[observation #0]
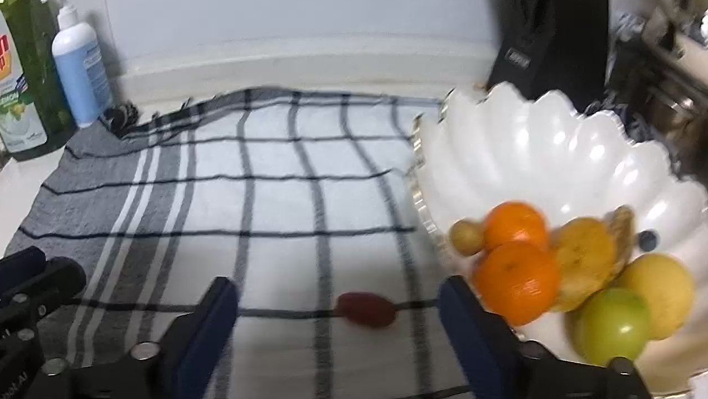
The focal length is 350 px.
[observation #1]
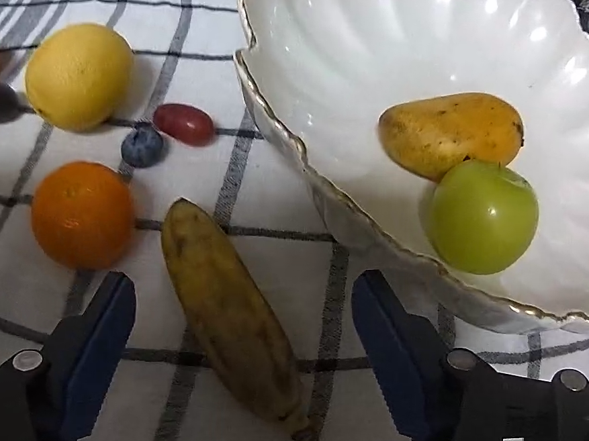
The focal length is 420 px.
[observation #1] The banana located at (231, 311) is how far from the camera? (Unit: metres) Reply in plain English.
That's 0.138 m.
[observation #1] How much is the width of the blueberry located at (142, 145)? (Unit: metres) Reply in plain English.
Somewhere near 0.022 m.
